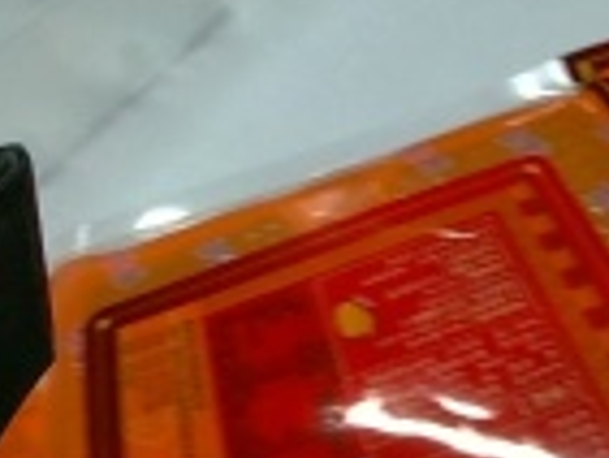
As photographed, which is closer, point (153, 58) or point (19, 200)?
point (19, 200)

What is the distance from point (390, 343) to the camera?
0.194 m

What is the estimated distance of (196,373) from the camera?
203 mm

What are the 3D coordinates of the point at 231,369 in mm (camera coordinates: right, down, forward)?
(-15, 29, 201)

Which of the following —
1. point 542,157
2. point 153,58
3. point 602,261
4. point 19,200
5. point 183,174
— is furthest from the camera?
point 153,58

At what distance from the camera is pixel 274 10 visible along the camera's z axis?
34.4 centimetres

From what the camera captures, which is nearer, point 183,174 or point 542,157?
point 542,157

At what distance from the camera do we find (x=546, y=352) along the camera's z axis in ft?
0.596

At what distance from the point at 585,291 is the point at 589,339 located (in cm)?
1.2

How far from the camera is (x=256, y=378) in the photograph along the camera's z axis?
0.646 feet

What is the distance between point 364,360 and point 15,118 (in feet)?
0.496

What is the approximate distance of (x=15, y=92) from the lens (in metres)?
0.286

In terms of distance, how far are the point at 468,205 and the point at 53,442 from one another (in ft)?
0.335

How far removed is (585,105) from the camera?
232mm

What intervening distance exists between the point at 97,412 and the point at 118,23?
150 millimetres

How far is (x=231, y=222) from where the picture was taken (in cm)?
23.4

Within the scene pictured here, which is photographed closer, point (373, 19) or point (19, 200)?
point (19, 200)

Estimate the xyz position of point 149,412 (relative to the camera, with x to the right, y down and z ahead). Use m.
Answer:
(-0.031, 0.037, 0.199)

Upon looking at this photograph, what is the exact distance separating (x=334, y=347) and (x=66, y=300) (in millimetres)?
71

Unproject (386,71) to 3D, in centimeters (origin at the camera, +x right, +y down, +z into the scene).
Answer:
(2.7, -5.1, 29.9)

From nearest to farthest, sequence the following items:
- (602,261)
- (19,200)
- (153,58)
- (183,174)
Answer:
(19,200)
(602,261)
(183,174)
(153,58)

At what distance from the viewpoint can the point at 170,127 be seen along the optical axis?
1.016ft

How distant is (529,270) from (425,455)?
4.7 cm
